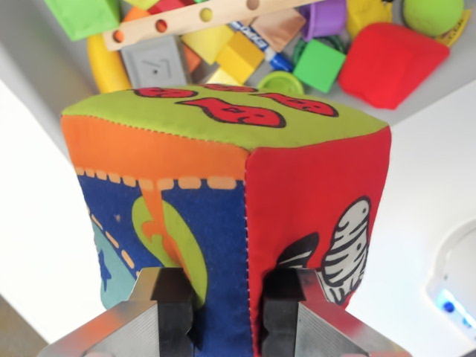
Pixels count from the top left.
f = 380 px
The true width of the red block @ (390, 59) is 8 centimetres.
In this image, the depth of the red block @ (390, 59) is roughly 38 centimetres.
